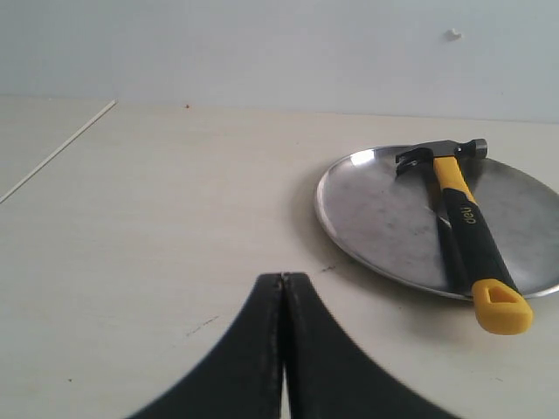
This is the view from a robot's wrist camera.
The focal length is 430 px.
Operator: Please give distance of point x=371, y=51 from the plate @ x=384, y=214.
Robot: 29.3 centimeters
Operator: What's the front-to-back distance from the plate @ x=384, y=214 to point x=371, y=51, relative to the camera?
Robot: Looks like 17.9 centimeters.
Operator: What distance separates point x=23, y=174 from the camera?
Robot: It's 53.5 centimeters away.
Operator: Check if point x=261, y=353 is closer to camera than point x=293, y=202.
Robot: Yes.
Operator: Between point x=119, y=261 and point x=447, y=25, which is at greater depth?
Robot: The farther one is point x=447, y=25.
